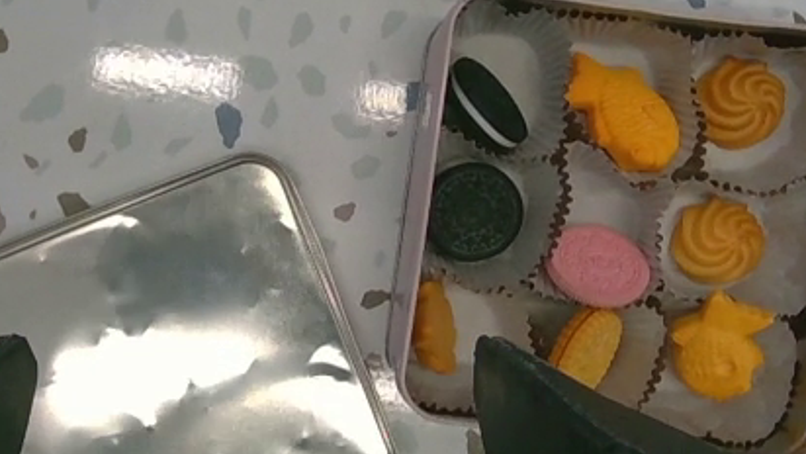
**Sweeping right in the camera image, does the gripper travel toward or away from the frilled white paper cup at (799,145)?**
toward

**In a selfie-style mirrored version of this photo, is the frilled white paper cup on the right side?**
no

